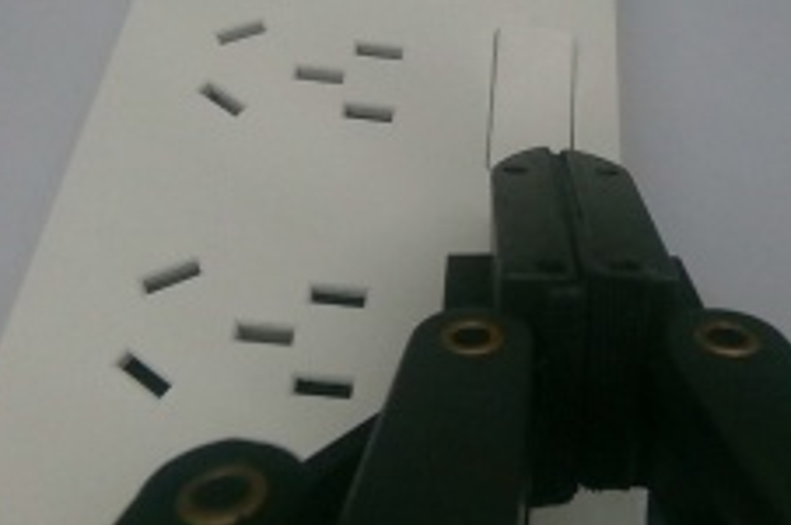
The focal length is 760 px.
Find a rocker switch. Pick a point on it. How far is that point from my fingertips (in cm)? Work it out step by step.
Where the fingertips would meet: at (531, 212), depth ≈ 11.2 cm
Rocker switch: at (533, 82), depth ≈ 13.0 cm
Forward = object depth - fingertip depth = 13.0 - 11.2 = 1.8 cm
Right of the fingertips ≈ 0.2 cm
Down from the fingertips ≈ -2.1 cm
Straight-line distance = √(forward² + right² + down²) = √(1.8² + 0.2² + (-2.1)²) = 2.8 cm
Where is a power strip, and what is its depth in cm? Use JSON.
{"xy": [309, 99], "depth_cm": 12.3}
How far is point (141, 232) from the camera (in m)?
0.109
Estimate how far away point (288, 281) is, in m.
0.108
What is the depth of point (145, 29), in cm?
12.7
